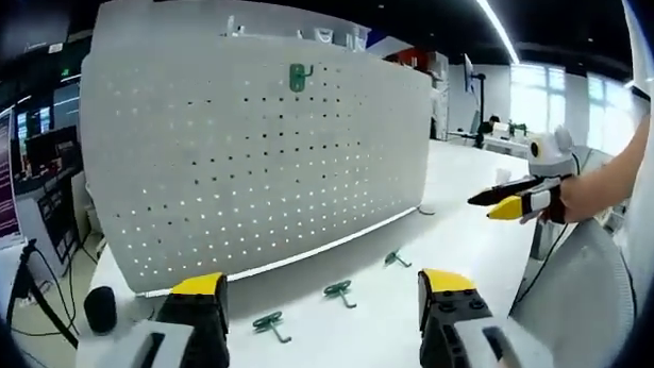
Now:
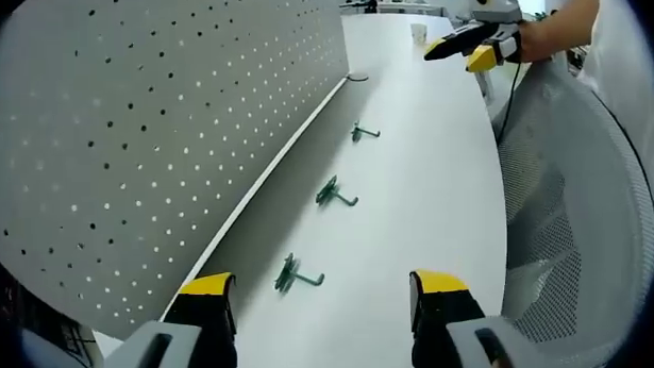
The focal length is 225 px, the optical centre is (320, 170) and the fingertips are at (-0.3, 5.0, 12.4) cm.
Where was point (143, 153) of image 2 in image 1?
[222, 190]
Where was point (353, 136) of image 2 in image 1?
[387, 259]
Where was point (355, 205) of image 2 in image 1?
[352, 309]
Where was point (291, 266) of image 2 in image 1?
[275, 320]
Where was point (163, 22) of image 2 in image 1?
[273, 112]
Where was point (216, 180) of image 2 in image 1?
[264, 237]
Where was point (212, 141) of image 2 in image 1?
[274, 211]
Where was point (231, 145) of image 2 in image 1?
[287, 221]
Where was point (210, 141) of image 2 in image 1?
[272, 210]
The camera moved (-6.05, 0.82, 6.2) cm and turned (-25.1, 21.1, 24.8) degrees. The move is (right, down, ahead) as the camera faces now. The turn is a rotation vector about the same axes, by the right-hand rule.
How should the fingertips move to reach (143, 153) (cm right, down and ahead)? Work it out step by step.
Same point in image 1: (222, 190)
Lens distortion: too large to triangulate
Estimated depth ≈ 16.3 cm
Right of the camera ≈ -16.8 cm
Down from the camera ≈ -1.6 cm
From the fingertips = (right, down, depth) − fingertips = (-16.8, -1.6, 16.3) − (-0.3, 5.0, 12.4) = (-16.5, -6.6, 3.9) cm
Is that point where the fingertips would close? no
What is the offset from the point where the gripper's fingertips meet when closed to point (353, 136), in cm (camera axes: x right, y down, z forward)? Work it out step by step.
Same point in image 1: (387, 259)
Lens distortion: too large to triangulate
Estimated depth ≈ 36.3 cm
Right of the camera = (x − centre x) × depth ÷ focal length = (353 − 320) × 36.3 ÷ 225 = 5.3 cm
Down from the camera = (y − centre y) × depth ÷ focal length = (136 − 170) × 36.3 ÷ 225 = -5.5 cm
From the fingertips = (right, down, depth) − fingertips = (5.3, -5.5, 36.3) − (-0.3, 5.0, 12.4) = (5.6, -10.5, 23.9) cm
Is that point where the fingertips would close? no
